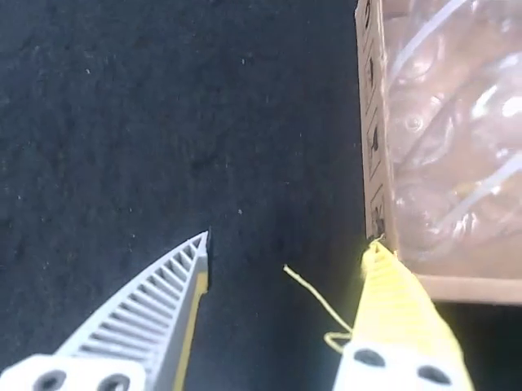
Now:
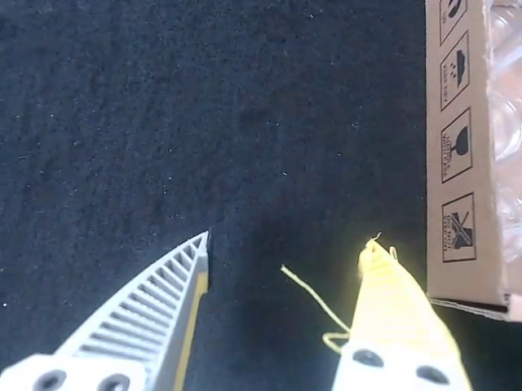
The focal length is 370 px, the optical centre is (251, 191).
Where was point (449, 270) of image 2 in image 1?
hidden
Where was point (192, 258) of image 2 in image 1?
on the gripper
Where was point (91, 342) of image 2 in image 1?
on the gripper
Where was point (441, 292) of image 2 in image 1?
hidden
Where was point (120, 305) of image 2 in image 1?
on the gripper
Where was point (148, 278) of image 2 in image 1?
on the gripper
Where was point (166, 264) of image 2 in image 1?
on the gripper
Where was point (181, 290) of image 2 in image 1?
on the gripper
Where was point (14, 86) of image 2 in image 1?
out of view
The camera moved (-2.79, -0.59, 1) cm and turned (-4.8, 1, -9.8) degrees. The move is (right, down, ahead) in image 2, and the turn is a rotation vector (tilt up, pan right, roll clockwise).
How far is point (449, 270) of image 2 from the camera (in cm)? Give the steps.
Match in image 1: hidden, so can't triangulate
Depth ≈ 13.4 cm
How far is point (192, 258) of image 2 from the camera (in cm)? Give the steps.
Match in image 1: it moves with the camera, so can't triangulate
Depth ≈ 11.8 cm
